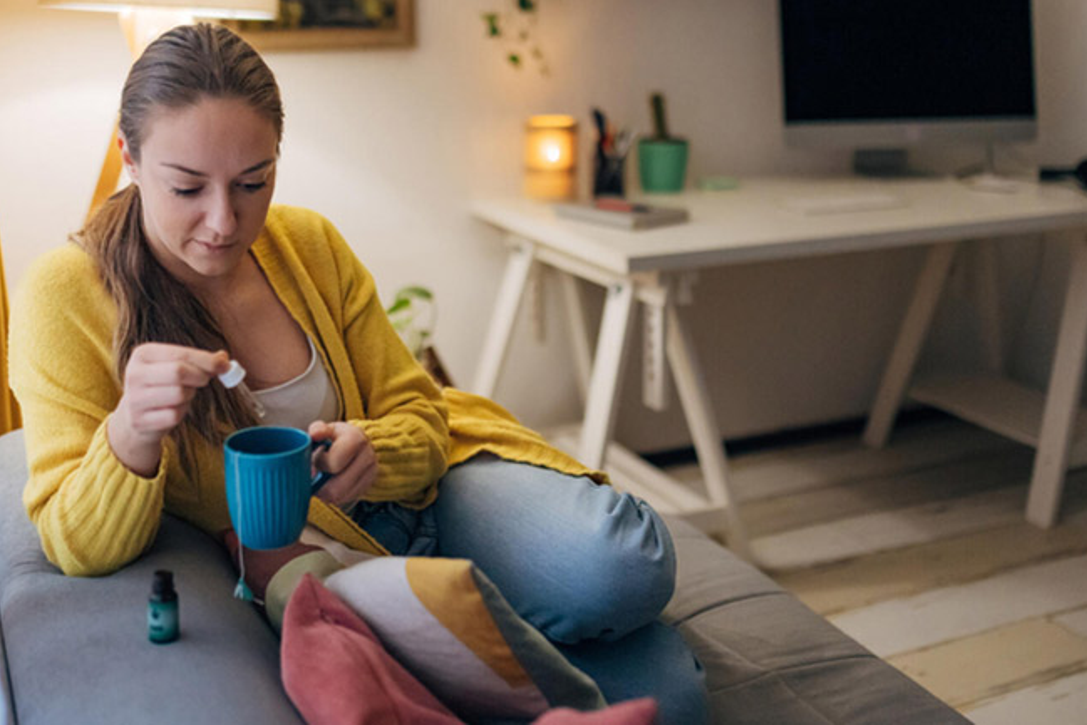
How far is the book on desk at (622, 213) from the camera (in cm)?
206.1
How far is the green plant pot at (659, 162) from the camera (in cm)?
240.2
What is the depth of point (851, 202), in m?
2.199
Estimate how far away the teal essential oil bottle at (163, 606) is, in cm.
97.4
